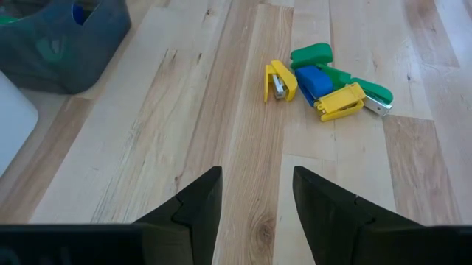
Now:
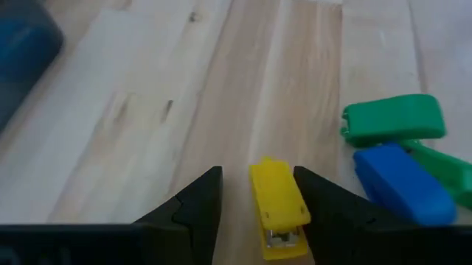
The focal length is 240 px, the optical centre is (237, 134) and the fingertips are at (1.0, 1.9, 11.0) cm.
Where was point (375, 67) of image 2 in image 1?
[309, 38]
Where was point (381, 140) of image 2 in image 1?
[307, 65]
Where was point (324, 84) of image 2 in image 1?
[282, 45]
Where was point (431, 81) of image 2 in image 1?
[337, 44]
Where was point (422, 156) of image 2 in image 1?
[326, 70]
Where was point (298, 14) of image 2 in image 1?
[268, 12]
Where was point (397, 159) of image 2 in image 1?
[313, 71]
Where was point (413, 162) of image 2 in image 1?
[321, 72]
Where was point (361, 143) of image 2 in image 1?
[298, 66]
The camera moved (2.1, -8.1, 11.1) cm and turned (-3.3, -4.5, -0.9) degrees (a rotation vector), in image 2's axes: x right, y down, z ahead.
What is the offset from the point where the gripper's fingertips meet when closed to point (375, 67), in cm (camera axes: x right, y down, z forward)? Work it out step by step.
In image 1: (309, 38)
Lens distortion: small
Without the rotation = (309, 38) rotated by (3.3, 4.5, 0.9) degrees = (334, 20)
Disparity in y = 20 - 67 = -47 px
Pixels from centre = 20 - 134 = -114 px
Depth = (focal length · move down - pixels from centre · move ahead) / disparity = (240 · (-8.1) - (-114) · 11.1) / (-47) = (-1944 - (-1265.4)) / (-47) = -678.6 / (-47) = 14.4 cm
Right of the camera = (x - centre x) · depth / focal length = (375 - 237) · 14.4 / 240 = 8.3 cm
Down from the camera = (y - centre y) · depth / focal length = (67 - 134) · 14.4 / 240 = -4.0 cm
Offset = (right, down, depth) - fingertips = (8.3, -4.0, 14.4) - (1.0, 1.9, 11.0) = (7.3, -5.9, 3.4) cm
Between the fingers? no
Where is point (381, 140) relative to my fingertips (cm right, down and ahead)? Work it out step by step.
In image 1: (307, 65)
Lens distortion: small
Without the rotation = (307, 65) rotated by (3.3, 4.5, 0.9) degrees = (331, 49)
Disparity in y = 49 - 140 = -91 px
Pixels from centre = 49 - 134 = -85 px
Depth = (focal length · move down - pixels from centre · move ahead) / disparity = (240 · (-8.1) - (-85) · 11.1) / (-91) = (-1944 - (-943.5)) / (-91) = -1000.5 / (-91) = 11.0 cm
Right of the camera = (x - centre x) · depth / focal length = (381 - 237) · 11.0 / 240 = 6.6 cm
Down from the camera = (y - centre y) · depth / focal length = (140 - 134) · 11.0 / 240 = 0.3 cm
Offset = (right, down, depth) - fingertips = (6.6, 0.3, 11.0) - (1.0, 1.9, 11.0) = (5.6, -1.6, 0.0) cm
Between the fingers? no
